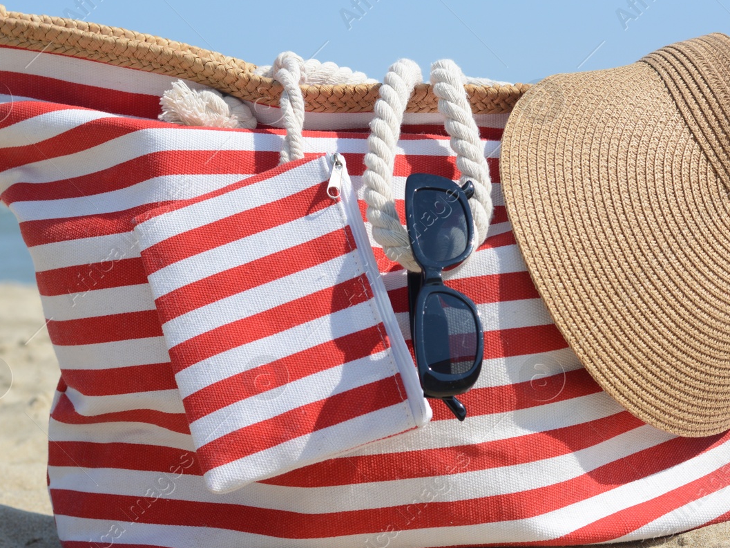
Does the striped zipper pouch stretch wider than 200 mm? No.
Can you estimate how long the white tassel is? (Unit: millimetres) 64 mm.
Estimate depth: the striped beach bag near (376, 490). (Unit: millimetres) 629 mm.
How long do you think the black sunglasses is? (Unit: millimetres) 137 mm.
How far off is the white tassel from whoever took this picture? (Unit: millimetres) 672 mm.
